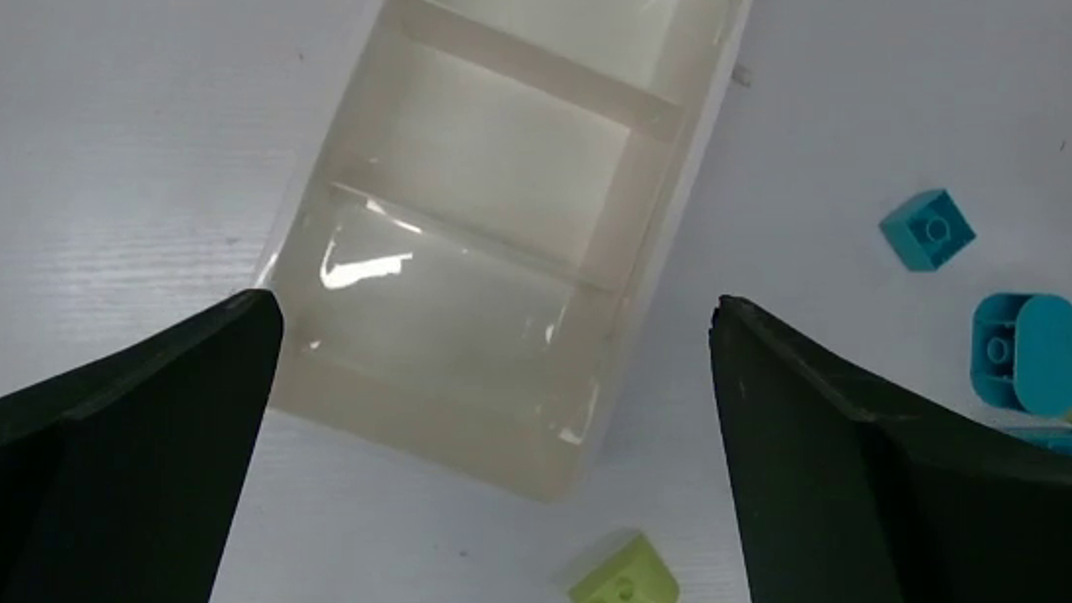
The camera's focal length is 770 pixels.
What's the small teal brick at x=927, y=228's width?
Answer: About 0.039m, judging by the image.
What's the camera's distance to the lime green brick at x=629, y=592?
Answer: I'd say 0.363m.
